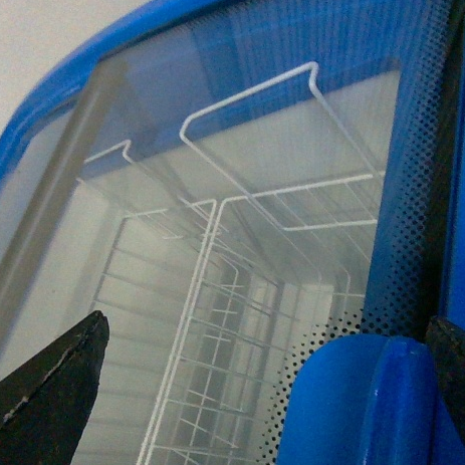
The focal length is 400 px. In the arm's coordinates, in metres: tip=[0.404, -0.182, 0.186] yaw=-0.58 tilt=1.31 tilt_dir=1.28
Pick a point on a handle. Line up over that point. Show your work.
Handle: at (362, 409)
Spot straight below the gripper: (322, 355)
Gap right in the image ≈ 0.009 m
Gap up in the image ≈ -0.017 m
Image right, in the arm's axes = (cos(yaw), sin(yaw)) = (cos(-0.58), sin(-0.58)) = (0.836, -0.548)
Image up, in the arm's axes = (-sin(yaw), cos(yaw)) = (0.548, 0.836)
Move = gap right · image right + gap up · image up = 0.009 · (0.836, -0.548) + (-0.017) · (0.548, 0.836) = (-0.002, -0.019) m
Target = tip + move = (0.404, -0.182) + (-0.002, -0.019) = (0.402, -0.201) m
Length of the move = √((-0.002)² + (-0.019)²) = 0.019 m
Lined up to begin with (within 0.02 m)? 0.019 < 0.02, so yes
